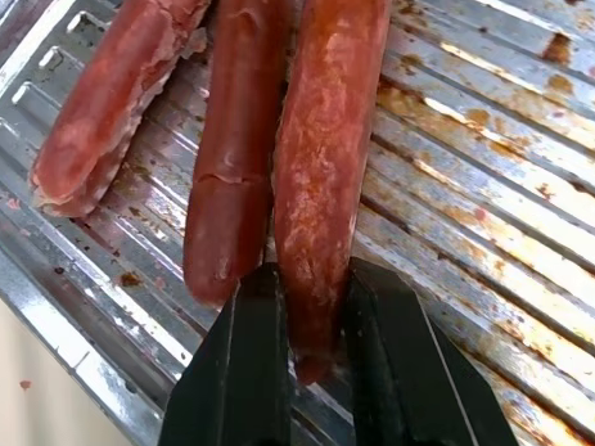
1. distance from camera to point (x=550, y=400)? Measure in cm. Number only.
9.5
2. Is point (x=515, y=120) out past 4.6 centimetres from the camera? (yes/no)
yes
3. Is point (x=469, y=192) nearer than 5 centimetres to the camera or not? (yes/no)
no
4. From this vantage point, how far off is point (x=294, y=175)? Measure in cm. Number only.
9.6
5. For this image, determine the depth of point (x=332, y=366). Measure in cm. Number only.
10.5
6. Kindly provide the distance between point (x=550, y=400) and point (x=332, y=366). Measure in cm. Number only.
4.2
